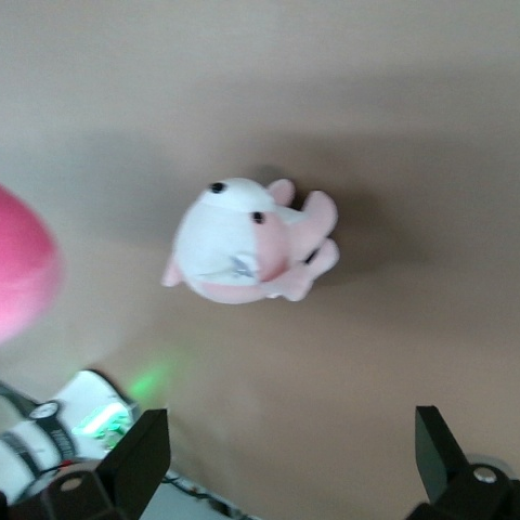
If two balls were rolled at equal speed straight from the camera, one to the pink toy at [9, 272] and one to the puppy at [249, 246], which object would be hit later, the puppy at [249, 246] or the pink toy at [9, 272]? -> The puppy
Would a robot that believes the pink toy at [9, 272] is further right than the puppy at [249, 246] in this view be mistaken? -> Yes
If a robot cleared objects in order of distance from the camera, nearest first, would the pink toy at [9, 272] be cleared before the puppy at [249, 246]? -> Yes
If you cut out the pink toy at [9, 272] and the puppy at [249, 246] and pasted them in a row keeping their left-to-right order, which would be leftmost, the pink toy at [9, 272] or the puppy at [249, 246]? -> The pink toy
